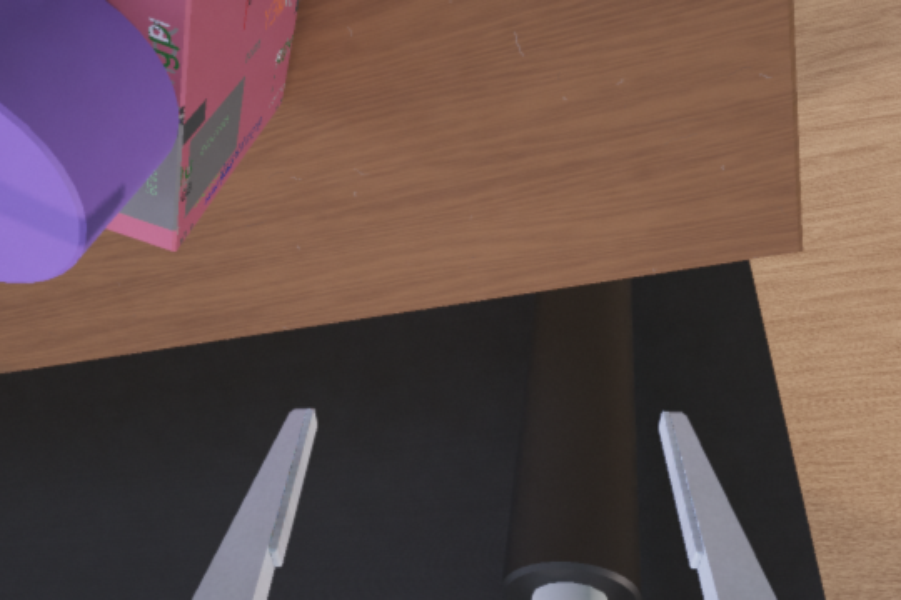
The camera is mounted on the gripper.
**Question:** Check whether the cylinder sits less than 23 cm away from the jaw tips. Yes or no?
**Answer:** yes

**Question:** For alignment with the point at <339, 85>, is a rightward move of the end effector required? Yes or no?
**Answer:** no

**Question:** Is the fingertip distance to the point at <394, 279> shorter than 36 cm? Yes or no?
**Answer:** yes

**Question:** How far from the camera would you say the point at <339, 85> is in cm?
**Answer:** 25.2

